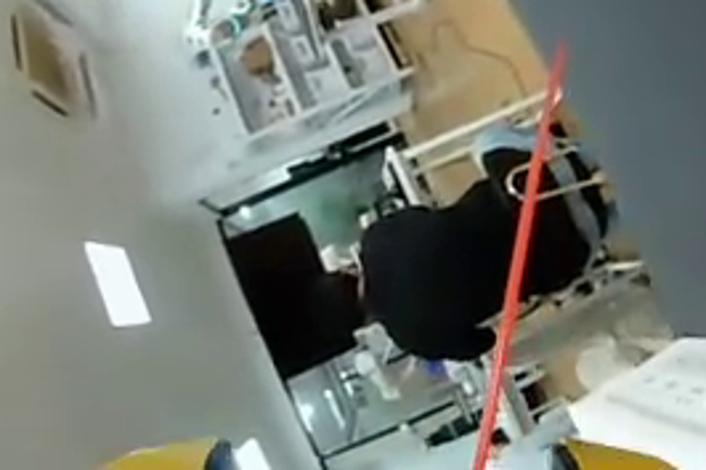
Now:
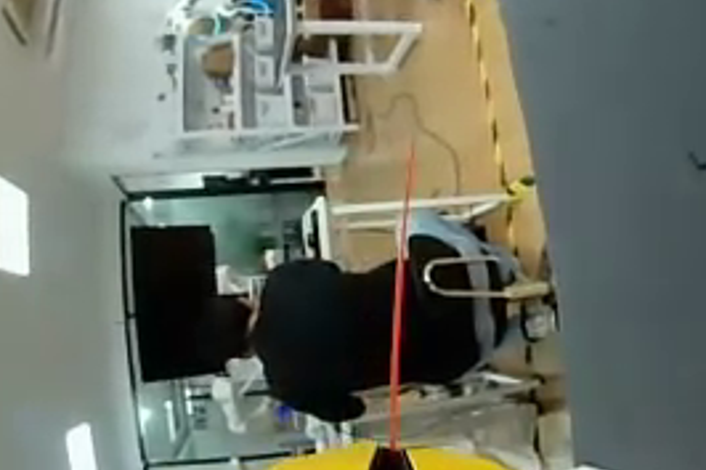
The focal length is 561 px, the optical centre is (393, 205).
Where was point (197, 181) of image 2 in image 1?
[283, 175]
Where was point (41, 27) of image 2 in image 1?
[77, 93]
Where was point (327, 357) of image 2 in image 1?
[443, 298]
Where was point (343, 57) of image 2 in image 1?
[373, 7]
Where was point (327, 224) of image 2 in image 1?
[405, 170]
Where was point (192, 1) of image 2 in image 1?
[203, 12]
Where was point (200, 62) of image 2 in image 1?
[241, 64]
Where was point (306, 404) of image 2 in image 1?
[441, 351]
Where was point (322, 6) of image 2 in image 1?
out of view
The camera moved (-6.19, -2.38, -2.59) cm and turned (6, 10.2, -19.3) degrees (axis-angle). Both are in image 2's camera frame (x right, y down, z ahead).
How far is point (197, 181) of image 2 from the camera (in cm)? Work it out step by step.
Match in image 1: (283, 175)
Lens distortion: too large to triangulate
Estimated depth ≈ 579.7 cm
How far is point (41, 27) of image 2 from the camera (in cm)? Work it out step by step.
Match in image 1: (77, 93)
Lens distortion: too large to triangulate
Estimated depth ≈ 350.2 cm
